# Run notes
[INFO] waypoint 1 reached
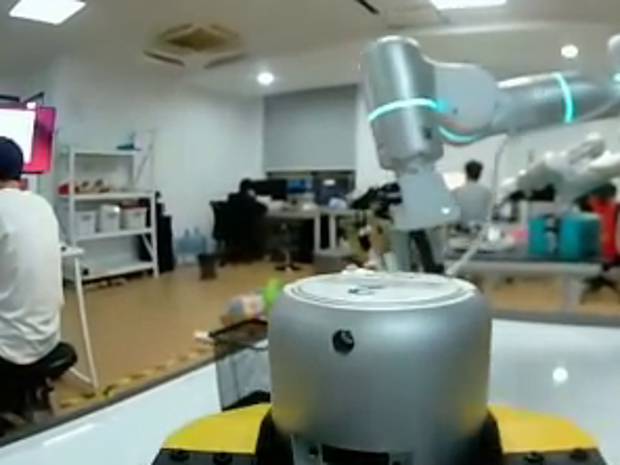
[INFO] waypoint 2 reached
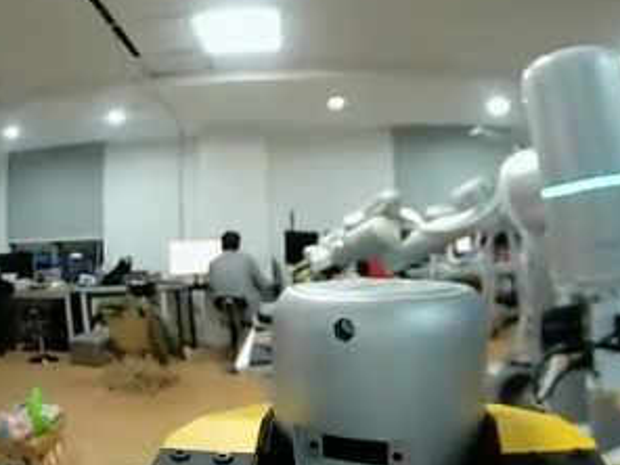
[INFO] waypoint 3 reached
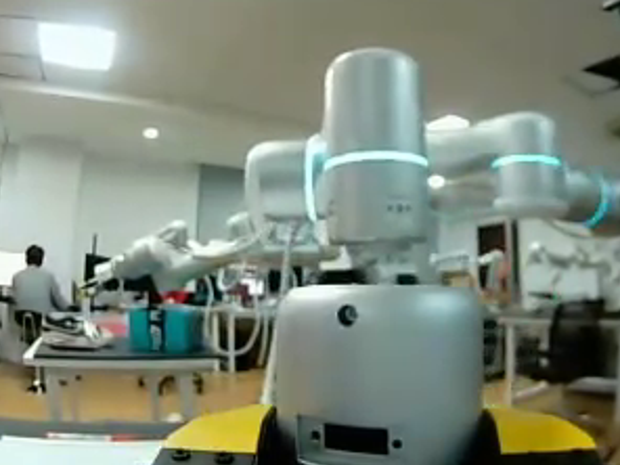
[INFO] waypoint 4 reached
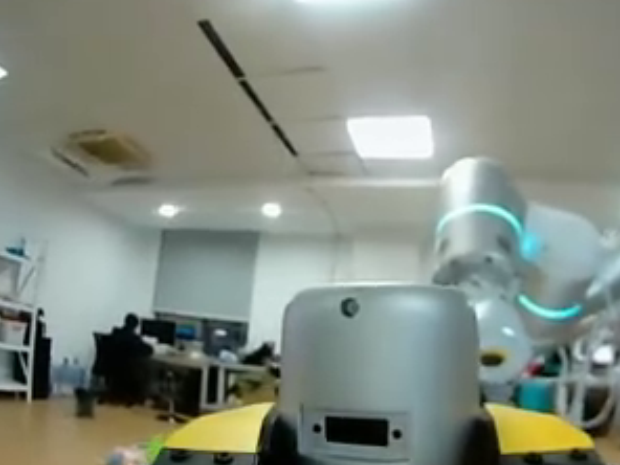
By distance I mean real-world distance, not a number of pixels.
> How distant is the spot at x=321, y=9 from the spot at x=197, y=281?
About 4.29 m, straight-line.
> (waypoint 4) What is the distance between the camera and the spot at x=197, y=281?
5.69 m, roughly.
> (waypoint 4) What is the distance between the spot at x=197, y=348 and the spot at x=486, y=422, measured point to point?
Somewhere around 5.65 m.
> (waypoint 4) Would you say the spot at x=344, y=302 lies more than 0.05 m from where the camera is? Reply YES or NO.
YES.
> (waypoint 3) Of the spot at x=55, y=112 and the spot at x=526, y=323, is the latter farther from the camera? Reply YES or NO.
NO.
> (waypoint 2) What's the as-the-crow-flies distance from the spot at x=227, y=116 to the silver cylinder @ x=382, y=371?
It's about 4.76 m.
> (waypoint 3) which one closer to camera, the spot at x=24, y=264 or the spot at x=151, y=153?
Going with the spot at x=24, y=264.
